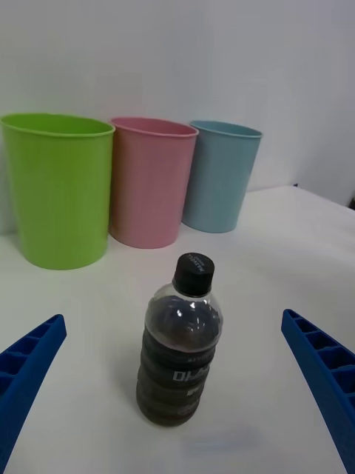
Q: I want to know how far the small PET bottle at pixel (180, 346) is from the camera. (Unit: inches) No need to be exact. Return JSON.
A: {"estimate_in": 9}
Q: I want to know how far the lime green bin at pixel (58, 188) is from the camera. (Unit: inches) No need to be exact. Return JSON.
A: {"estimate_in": 16}
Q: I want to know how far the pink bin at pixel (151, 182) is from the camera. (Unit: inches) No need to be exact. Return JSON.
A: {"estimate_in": 20}
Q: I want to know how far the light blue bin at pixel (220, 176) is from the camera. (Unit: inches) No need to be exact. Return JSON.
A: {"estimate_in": 24}
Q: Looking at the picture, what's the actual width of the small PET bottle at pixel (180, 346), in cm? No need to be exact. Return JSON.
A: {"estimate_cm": 7}
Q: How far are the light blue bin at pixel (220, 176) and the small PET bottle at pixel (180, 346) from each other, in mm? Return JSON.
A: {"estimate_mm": 444}
